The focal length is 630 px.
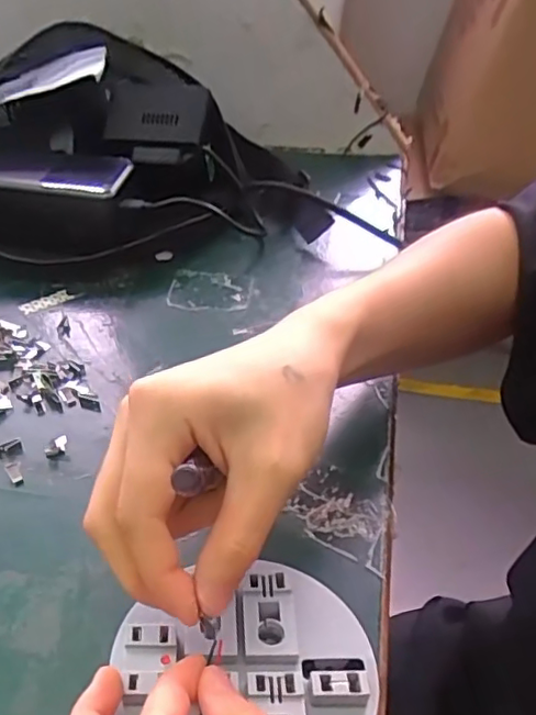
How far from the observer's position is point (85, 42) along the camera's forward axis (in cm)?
53.3

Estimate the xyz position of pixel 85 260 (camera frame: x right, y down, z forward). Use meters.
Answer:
(-0.131, -0.063, 0.452)

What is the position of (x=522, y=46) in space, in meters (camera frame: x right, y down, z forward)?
(0.392, -0.472, 1.236)

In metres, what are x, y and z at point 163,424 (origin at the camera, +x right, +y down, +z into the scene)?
(-0.036, 0.024, 0.206)

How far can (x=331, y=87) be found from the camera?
1.971 ft

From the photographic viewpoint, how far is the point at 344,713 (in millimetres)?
221

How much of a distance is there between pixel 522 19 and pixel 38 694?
1.275 meters

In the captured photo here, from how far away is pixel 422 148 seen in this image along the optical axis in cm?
158.4

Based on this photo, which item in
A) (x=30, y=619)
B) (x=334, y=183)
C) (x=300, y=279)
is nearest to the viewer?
(x=30, y=619)

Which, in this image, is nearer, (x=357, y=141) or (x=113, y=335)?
(x=113, y=335)

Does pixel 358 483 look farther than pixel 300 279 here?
No

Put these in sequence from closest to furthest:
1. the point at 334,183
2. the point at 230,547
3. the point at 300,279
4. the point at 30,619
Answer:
the point at 230,547 < the point at 30,619 < the point at 300,279 < the point at 334,183

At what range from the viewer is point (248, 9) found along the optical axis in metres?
0.569

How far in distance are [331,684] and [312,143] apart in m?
0.499

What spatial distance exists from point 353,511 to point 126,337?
0.188m

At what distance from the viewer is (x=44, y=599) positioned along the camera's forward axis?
0.848 ft

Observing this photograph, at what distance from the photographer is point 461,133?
4.382 ft

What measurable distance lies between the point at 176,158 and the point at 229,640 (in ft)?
1.195

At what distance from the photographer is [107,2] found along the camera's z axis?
1.857 ft

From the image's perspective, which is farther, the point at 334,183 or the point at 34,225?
the point at 334,183

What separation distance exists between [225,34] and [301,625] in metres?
0.492

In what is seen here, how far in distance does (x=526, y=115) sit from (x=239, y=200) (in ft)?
3.162

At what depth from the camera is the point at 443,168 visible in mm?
1354
